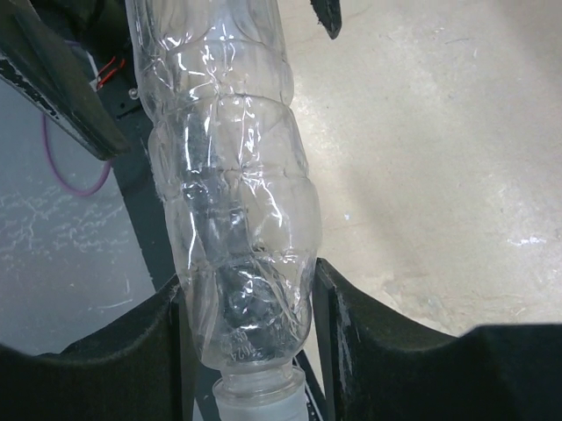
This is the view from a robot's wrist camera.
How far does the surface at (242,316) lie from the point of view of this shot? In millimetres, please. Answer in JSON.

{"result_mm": 118}

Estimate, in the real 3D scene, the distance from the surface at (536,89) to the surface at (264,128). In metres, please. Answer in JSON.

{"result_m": 0.360}

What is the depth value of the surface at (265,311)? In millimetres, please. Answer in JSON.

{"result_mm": 120}

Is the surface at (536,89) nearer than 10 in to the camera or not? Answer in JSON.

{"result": false}

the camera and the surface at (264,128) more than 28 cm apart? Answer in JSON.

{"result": false}

